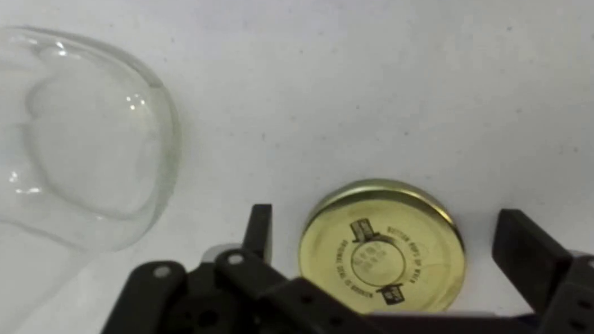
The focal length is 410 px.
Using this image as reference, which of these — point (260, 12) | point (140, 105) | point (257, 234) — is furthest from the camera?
point (140, 105)

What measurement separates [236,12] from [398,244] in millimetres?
107

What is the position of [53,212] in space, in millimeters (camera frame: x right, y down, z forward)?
(-114, 22, 198)

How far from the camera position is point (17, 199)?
199 millimetres

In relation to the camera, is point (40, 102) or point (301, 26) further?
point (40, 102)

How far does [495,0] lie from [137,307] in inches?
5.52

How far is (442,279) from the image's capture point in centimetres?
16.0

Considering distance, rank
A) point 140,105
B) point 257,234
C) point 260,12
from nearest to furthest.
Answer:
point 257,234
point 260,12
point 140,105

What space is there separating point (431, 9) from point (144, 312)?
12.7 centimetres

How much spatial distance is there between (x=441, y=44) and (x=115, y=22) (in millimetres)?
123

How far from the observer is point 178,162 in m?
0.179

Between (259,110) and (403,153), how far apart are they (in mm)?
59

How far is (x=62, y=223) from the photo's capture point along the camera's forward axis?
0.199m

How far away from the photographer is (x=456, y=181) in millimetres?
157

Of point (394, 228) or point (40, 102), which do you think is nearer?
point (394, 228)

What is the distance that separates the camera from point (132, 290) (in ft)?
0.327

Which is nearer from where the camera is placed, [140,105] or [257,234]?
[257,234]

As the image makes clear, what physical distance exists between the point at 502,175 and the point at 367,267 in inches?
2.47

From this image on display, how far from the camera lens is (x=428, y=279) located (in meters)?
0.161

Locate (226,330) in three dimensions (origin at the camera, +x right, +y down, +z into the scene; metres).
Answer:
(-0.019, 0.046, 0.114)

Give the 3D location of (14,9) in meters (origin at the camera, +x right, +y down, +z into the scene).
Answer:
(-0.113, -0.063, 0.170)

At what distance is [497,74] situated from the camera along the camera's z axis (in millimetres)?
142

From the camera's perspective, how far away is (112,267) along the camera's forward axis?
0.204m
